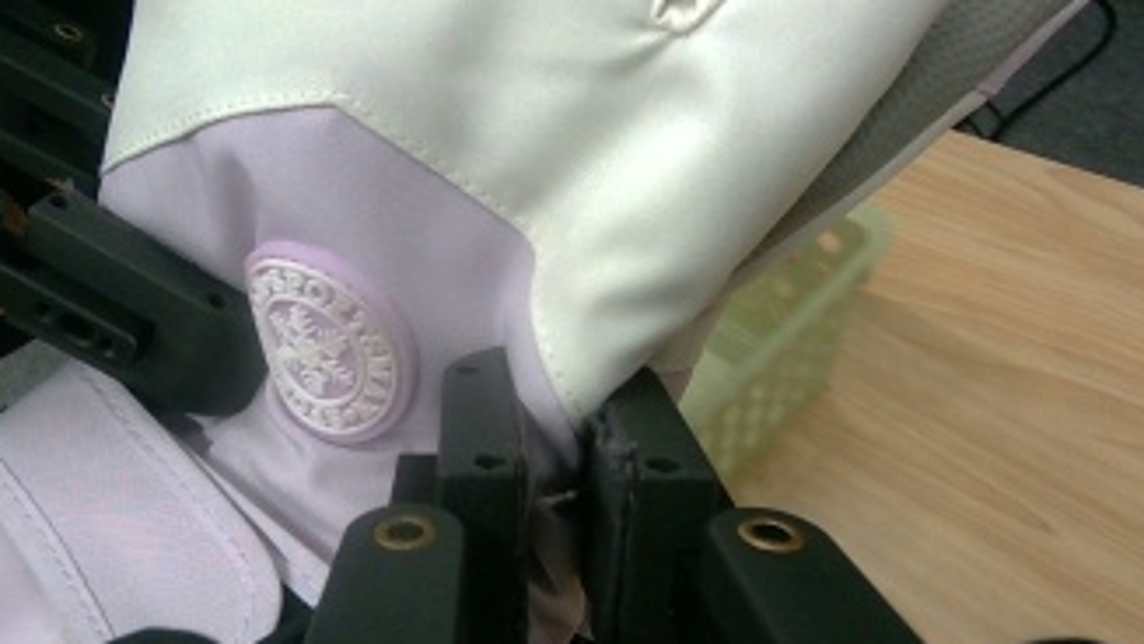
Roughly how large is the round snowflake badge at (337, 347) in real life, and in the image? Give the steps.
Physical size ~ 2.5 cm
Opposite edges: (310, 246), (362, 438)
Apparent size = sqrt((362 - 310)**2 + (438 - 246)**2) = 199 px
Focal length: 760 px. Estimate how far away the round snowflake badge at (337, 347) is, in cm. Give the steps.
Depth = focal length * physical size / apparent size = 760 * 2.5 / 199 = 9.5 cm
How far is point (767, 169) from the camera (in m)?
0.08
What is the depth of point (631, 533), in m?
0.08
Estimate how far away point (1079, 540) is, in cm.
26.4
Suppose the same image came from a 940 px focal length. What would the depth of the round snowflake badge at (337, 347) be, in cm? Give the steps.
Depth = focal length * physical size / apparent size = 940 * 2.5 / 199 = 11.8 cm
